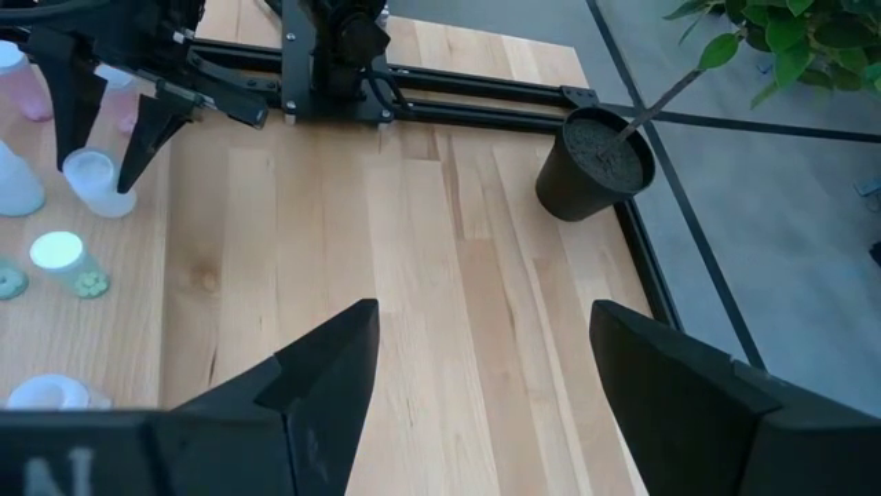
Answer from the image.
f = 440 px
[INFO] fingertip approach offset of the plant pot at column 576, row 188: 40.2 centimetres
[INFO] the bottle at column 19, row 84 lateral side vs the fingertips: Left
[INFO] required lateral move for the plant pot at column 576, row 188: Right
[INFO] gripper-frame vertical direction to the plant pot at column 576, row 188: Down
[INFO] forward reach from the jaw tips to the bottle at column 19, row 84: 27.1 centimetres
